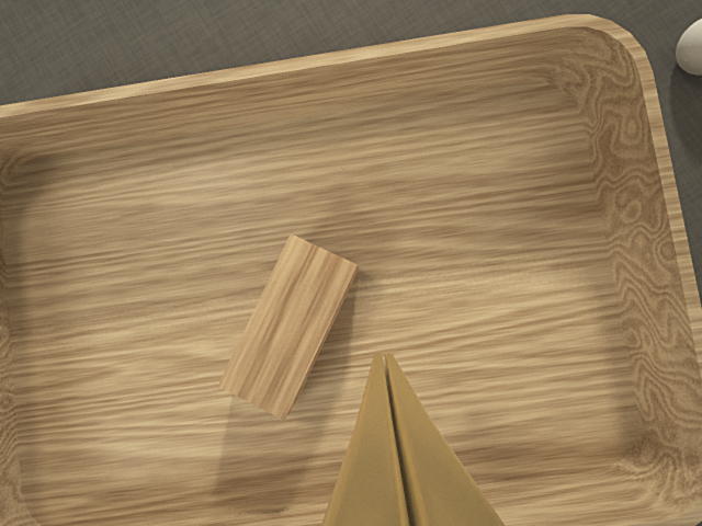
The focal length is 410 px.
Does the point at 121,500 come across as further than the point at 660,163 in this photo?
Yes

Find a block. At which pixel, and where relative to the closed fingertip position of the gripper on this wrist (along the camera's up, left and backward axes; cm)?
(289, 327), offset (0.9, 3.6, -4.4)

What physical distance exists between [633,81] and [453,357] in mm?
134

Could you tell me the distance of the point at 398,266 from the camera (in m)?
0.196

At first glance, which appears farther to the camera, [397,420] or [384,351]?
[384,351]

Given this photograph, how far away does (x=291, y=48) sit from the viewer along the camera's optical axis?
0.210m

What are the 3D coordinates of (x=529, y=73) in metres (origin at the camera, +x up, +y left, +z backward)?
(0.088, -0.083, -0.191)

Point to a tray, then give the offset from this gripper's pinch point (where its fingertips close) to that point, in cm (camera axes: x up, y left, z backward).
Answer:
(460,276), offset (2.9, -4.2, -6.5)

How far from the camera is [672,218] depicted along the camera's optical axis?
0.151 metres

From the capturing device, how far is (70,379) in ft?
0.654

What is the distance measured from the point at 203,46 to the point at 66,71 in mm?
73

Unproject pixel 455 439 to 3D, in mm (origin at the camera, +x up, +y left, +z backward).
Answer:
(-81, -48, -189)

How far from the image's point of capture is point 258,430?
19.3 cm

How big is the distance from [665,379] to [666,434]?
0.077ft

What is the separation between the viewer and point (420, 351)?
0.192 meters

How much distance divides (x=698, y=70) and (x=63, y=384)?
332 mm

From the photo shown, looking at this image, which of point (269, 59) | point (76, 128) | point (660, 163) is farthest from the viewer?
point (269, 59)

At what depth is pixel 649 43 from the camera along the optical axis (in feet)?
0.660

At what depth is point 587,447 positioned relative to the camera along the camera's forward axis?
0.610 ft
